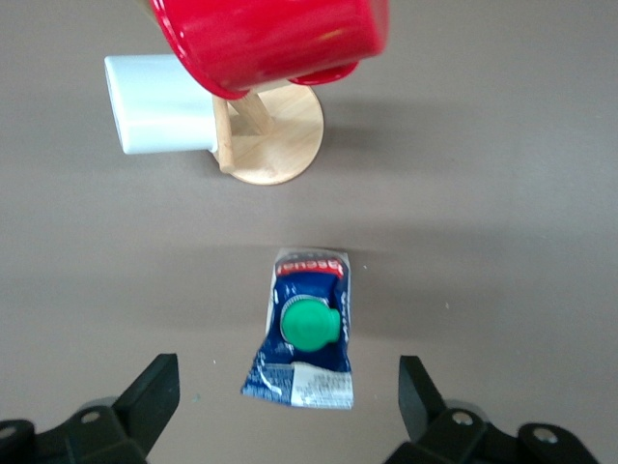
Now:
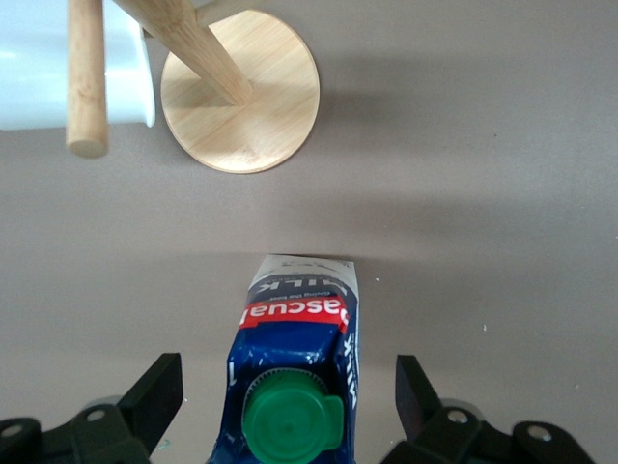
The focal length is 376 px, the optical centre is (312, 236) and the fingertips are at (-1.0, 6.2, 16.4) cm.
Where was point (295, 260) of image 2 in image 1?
[304, 249]
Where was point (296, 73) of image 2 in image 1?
[307, 112]
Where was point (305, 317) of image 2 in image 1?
[317, 270]
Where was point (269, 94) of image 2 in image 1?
[286, 127]
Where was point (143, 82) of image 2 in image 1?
[214, 126]
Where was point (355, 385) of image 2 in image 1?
[347, 329]
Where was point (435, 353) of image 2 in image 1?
[407, 323]
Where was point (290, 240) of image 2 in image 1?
[299, 236]
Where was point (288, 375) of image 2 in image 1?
[307, 299]
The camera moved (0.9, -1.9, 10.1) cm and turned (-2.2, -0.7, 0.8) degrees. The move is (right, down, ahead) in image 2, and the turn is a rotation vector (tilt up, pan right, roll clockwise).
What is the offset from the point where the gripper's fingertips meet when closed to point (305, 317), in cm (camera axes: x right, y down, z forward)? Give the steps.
Same point in image 1: (317, 270)
Lens distortion: small
Without the rotation = (317, 270) rotated by (2.2, 0.7, -0.8) degrees = (322, 255)
Parallax in y = 255 - 317 = -62 px
Pixels from centre = 255 - 236 = 19 px
Depth = (focal length · move down - pixels from centre · move ahead) / parallax = (376 · (-1.9) - 19 · 10.1) / (-62) = (-714.4 - 191.9) / (-62) = -906.3 / (-62) = 14.6 cm
Right of the camera = (x - centre x) · depth / focal length = (305 - 312) · 14.6 / 376 = -0.3 cm
Down from the camera = (y - centre y) · depth / focal length = (317 - 236) · 14.6 / 376 = 3.1 cm
Offset = (right, down, depth) - fingertips = (-0.3, 3.1, 14.6) - (-1.0, 6.2, 16.4) = (0.7, -3.1, -1.8) cm
Between the fingers? no
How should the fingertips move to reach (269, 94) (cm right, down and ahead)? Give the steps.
Same point in image 1: (286, 127)
Lens distortion: small
Without the rotation = (286, 127) rotated by (2.2, 0.7, -0.8) degrees = (289, 112)
Parallax in x = 289 - 269 = 20 px
Pixels from centre = 289 - 312 = -23 px
Depth = (focal length · move right - pixels from centre · move ahead) / parallax = (376 · 0.9 - (-23) · 10.1) / 20 = (338.4 - (-232.3)) / 20 = 570.7 / 20 = 28.5 cm
Right of the camera = (x - centre x) · depth / focal length = (269 - 312) · 28.5 / 376 = -3.3 cm
Down from the camera = (y - centre y) · depth / focal length = (94 - 236) · 28.5 / 376 = -10.8 cm
Offset = (right, down, depth) - fingertips = (-3.3, -10.8, 28.5) - (-1.0, 6.2, 16.4) = (-2.3, -17.0, 12.1) cm
Between the fingers? no
